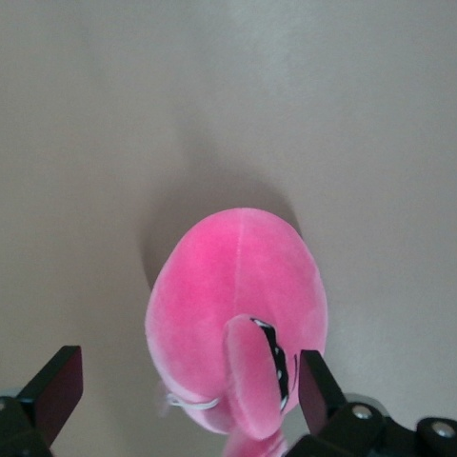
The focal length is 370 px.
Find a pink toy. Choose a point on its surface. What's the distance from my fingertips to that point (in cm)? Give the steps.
Where the fingertips would meet: at (191, 372), depth ≈ 16.4 cm
Pink toy: at (237, 304), depth ≈ 23.0 cm
Forward = object depth - fingertip depth = 23.0 - 16.4 = 6.6 cm
Right of the fingertips ≈ 2.5 cm
Down from the fingertips ≈ -1.8 cm
Straight-line distance = √(forward² + right² + down²) = √(6.6² + 2.5² + (-1.8)²) = 7.3 cm
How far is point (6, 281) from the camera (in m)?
0.398
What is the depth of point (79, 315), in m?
0.396
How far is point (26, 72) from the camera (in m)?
0.339
